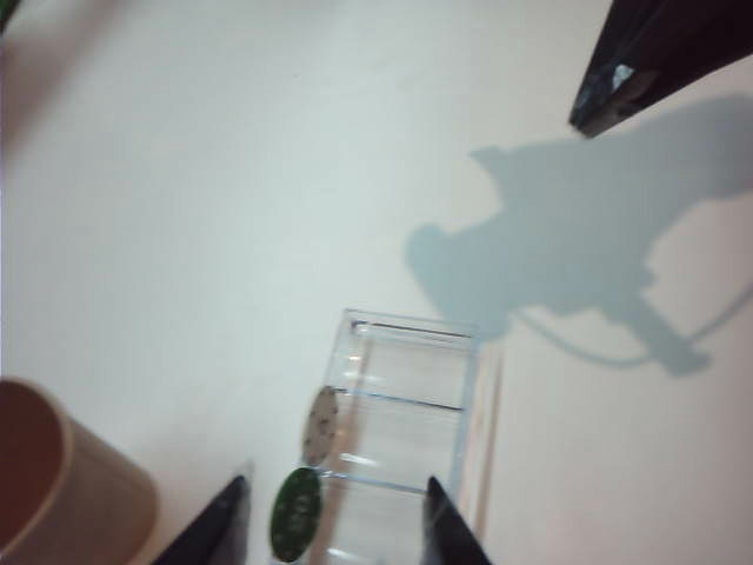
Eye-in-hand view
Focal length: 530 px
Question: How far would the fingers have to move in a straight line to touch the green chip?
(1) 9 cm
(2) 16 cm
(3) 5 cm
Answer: 2

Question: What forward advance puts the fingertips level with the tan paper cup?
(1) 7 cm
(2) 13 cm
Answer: 1

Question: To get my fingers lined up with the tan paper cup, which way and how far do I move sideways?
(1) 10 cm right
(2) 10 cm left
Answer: 2

